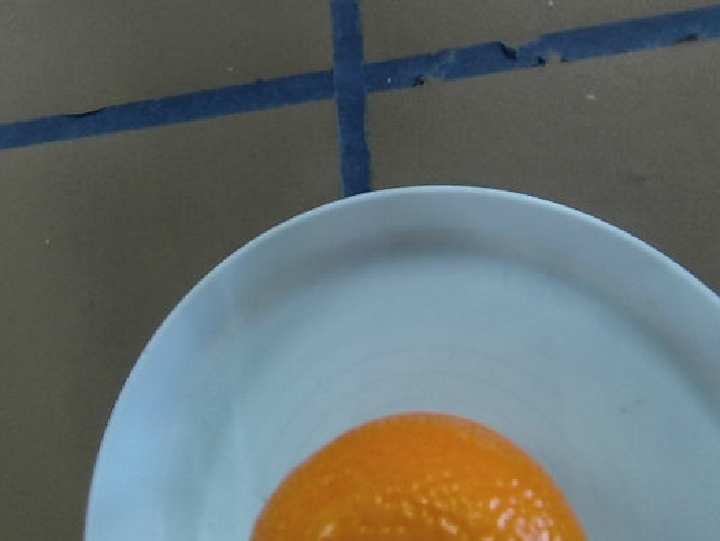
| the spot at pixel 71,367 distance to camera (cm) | 20.8 |
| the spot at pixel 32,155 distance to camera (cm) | 22.2 |
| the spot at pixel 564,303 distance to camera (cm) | 16.7 |
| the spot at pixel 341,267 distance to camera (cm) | 18.1 |
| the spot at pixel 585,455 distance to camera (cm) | 16.4 |
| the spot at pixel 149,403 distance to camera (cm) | 18.4 |
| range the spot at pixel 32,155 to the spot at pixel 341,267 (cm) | 12.4 |
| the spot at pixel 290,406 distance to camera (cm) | 18.4 |
